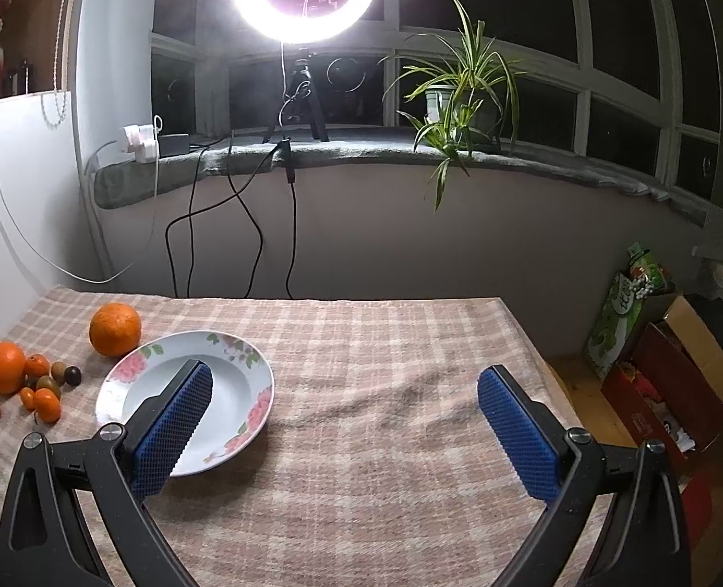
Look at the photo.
Looking at this photo, is the spot at pixel (522, 120) farther from the camera than the spot at pixel (104, 92)? (yes/no)
Answer: yes
Looking at this photo, is the spot at pixel (155, 173) farther from the camera than the spot at pixel (454, 109)? (yes/no)
Answer: yes
Looking at this photo, is the spot at pixel (420, 317) farther from the camera than the spot at pixel (593, 227)? (yes/no)
Answer: no
